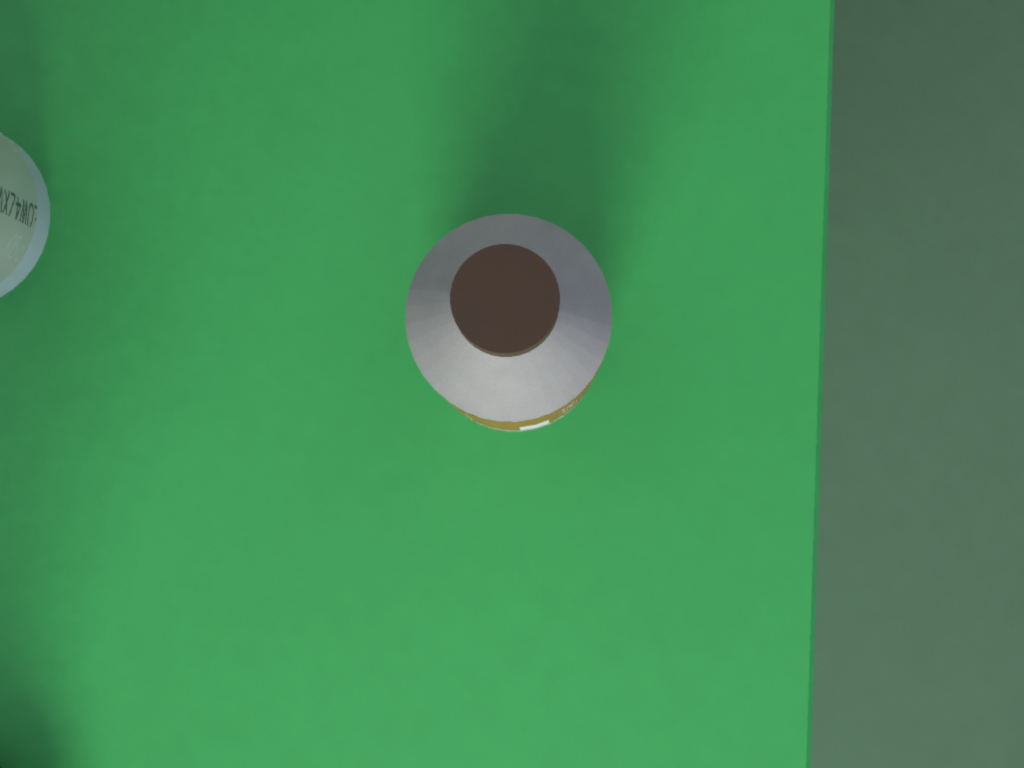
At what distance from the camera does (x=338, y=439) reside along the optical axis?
1.854 feet

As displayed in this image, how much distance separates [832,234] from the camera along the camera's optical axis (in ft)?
3.871

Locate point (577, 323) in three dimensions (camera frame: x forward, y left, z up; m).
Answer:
(0.446, -0.019, 0.018)

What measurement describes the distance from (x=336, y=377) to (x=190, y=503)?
0.232 ft

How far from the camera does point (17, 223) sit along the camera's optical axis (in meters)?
0.540

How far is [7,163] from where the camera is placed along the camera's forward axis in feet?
1.744

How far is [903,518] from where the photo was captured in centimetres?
116.5

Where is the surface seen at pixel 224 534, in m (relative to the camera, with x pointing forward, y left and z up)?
(0.564, 0.105, -0.055)

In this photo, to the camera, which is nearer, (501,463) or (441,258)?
(441,258)

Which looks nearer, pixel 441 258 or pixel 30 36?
pixel 441 258

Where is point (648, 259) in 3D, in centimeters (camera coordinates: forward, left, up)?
(56.7, -5.0, 4.6)

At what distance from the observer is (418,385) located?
566mm

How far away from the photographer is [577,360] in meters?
0.452

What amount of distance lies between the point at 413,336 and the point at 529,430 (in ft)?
0.374

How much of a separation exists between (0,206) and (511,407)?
19.7 cm

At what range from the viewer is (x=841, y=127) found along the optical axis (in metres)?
1.185

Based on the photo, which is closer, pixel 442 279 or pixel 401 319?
pixel 442 279

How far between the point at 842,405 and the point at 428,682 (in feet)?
2.233

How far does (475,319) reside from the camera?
41.8 centimetres

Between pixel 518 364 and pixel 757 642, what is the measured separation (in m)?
0.177

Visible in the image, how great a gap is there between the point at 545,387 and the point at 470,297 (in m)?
0.046
